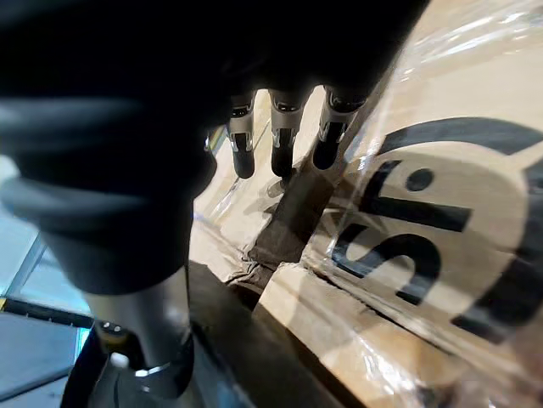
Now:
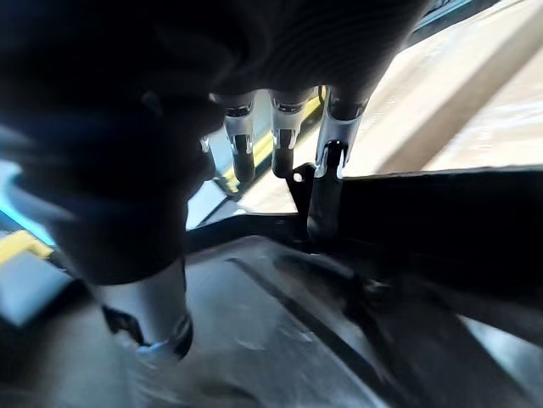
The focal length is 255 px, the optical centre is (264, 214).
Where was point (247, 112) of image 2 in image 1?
on the gripper
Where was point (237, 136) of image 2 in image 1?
on the gripper
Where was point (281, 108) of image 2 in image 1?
on the gripper
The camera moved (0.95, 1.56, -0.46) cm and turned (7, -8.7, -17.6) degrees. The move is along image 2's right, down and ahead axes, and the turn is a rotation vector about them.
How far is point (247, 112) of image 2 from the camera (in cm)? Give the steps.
In image 1: it moves with the camera, so can't triangulate
Depth by eye ≈ 13.5 cm
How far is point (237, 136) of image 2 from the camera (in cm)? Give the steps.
In image 1: it moves with the camera, so can't triangulate
Depth by eye ≈ 14.8 cm
